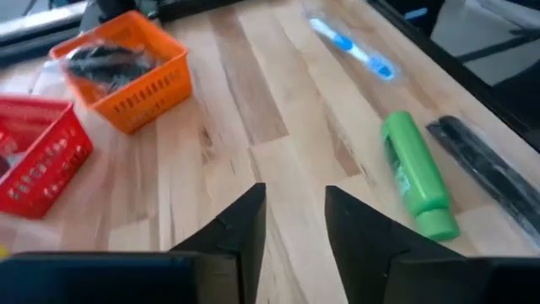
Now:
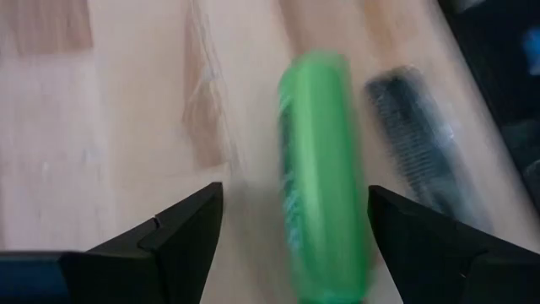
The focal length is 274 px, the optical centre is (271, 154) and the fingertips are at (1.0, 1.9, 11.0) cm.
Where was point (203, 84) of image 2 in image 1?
[340, 141]
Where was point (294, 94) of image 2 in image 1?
[390, 129]
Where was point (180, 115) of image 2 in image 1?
[333, 154]
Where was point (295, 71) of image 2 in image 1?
[386, 121]
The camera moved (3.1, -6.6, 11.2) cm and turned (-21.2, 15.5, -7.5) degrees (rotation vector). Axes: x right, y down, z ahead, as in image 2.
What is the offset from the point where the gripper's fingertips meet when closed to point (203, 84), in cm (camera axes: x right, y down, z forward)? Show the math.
In image 1: (340, 141)
Lens distortion: small
Without the rotation = (340, 141) rotated by (21.2, -15.5, 7.5) degrees = (275, 39)
Parallax in x = 275 - 203 = 72 px
Pixels from centre = 275 - 271 = 4 px
Depth = (focal length * move right - pixels from centre * move ahead) / parallax = (274 * 3.1 - 4 * 11.2) / 72 = (849.4 - 44.8) / 72 = 804.6 / 72 = 11.2 cm
Right of the camera = (x - centre x) * depth / focal length = (203 - 271) * 11.2 / 274 = -2.8 cm
Down from the camera = (y - centre y) * depth / focal length = (84 - 154) * 11.2 / 274 = -2.9 cm
Offset = (right, down, depth) - fingertips = (-2.8, -2.9, 11.2) - (1.0, 1.9, 11.0) = (-3.8, -4.8, 0.2) cm
Between the fingers? no
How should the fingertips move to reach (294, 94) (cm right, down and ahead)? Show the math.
In image 1: (390, 129)
Lens distortion: small
Without the rotation = (390, 129) rotated by (21.2, -15.5, 7.5) degrees = (325, 36)
Parallax in y = 36 - 94 = -58 px
Pixels from centre = 36 - 154 = -118 px
Depth = (focal length * move down - pixels from centre * move ahead) / parallax = (274 * (-6.6) - (-118) * 11.2) / (-58) = (-1808.4 - (-1321.6)) / (-58) = -486.8 / (-58) = 8.4 cm
Right of the camera = (x - centre x) * depth / focal length = (294 - 271) * 8.4 / 274 = 0.7 cm
Down from the camera = (y - centre y) * depth / focal length = (94 - 154) * 8.4 / 274 = -1.8 cm
Offset = (right, down, depth) - fingertips = (0.7, -1.8, 8.4) - (1.0, 1.9, 11.0) = (-0.3, -3.7, -2.6) cm
Between the fingers? no
